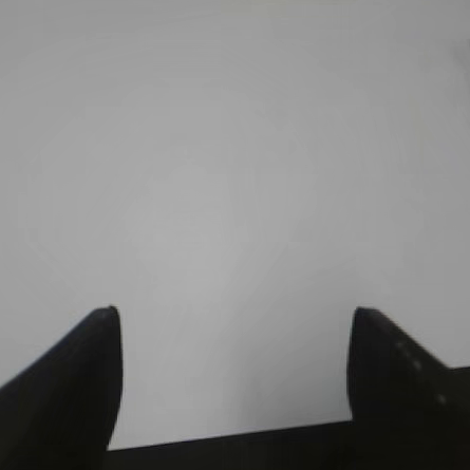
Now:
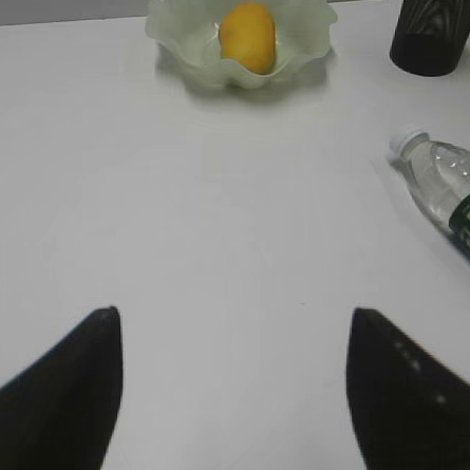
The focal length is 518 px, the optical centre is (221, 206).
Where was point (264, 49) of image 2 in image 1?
out of view
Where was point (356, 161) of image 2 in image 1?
[435, 47]
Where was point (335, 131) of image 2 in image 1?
[414, 8]
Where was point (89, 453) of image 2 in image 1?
on the gripper
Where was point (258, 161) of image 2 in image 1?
[325, 50]
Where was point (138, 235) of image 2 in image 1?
[201, 141]
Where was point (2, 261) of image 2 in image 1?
[73, 170]
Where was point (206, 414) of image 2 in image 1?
[274, 323]
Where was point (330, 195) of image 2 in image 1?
[403, 93]
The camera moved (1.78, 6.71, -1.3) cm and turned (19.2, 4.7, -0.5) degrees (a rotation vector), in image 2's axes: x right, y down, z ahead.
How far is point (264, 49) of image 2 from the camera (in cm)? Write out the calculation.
Match in image 1: out of view, so can't triangulate
Estimated depth ≈ 55.6 cm
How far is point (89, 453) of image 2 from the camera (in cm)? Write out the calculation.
Match in image 1: it moves with the camera, so can't triangulate
Estimated depth ≈ 9.8 cm
